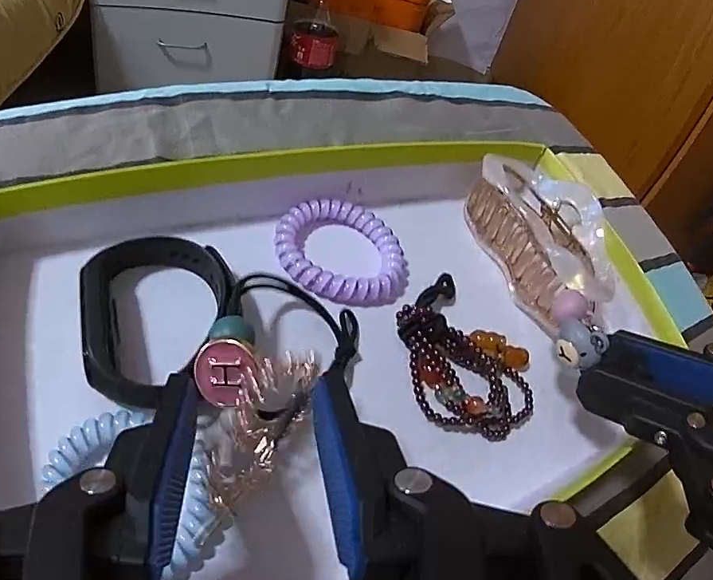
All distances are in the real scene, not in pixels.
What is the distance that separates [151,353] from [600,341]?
157mm

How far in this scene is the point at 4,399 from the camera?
0.124 m

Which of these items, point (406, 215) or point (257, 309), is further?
point (406, 215)

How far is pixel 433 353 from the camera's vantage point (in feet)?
0.581

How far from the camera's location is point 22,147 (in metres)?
0.187

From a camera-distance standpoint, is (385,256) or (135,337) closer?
(135,337)

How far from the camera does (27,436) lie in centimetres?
12.2

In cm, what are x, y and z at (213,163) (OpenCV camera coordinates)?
(-5.2, -4.7, 17.0)

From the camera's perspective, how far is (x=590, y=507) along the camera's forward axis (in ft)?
0.555

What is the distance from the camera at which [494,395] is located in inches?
7.10

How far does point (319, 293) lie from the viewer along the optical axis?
0.184 meters

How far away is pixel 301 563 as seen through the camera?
12.9cm

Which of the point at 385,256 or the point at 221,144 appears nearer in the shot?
the point at 385,256

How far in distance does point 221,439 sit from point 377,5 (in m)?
1.097

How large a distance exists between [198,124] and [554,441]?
0.220 meters

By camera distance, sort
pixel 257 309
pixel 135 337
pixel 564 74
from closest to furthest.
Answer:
1. pixel 135 337
2. pixel 257 309
3. pixel 564 74

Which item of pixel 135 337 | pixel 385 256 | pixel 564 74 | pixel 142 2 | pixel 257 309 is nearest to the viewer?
pixel 135 337

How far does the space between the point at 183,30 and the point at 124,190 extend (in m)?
0.812

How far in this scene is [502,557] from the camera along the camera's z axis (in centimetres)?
7.1

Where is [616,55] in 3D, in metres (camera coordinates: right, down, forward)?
(0.498, -0.404, 0.732)

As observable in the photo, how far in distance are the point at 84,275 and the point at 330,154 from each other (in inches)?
4.19

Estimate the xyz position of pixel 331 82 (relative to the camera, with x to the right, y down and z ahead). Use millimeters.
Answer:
(-12, -128, 285)

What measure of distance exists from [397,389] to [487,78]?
1403 mm
